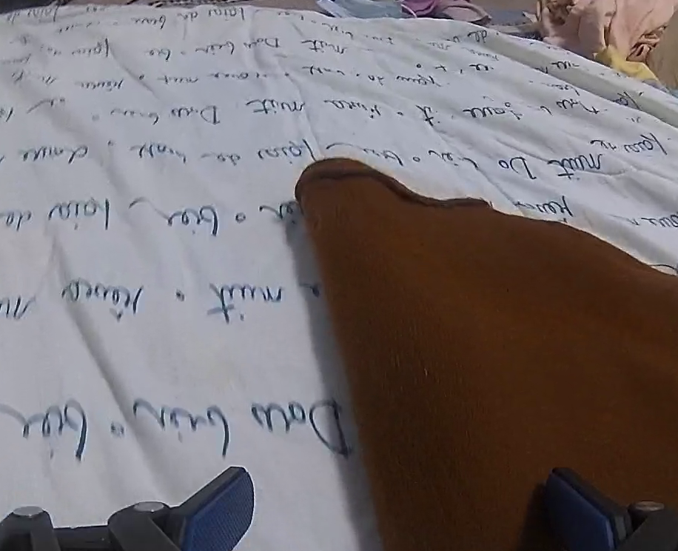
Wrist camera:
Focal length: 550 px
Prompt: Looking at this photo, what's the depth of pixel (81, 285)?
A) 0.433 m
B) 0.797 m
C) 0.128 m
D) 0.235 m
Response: D

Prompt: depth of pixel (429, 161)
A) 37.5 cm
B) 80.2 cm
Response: A

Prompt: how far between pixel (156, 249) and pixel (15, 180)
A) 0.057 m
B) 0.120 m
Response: B

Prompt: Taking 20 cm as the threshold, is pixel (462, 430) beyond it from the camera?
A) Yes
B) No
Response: B

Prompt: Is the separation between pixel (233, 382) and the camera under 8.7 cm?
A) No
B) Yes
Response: A

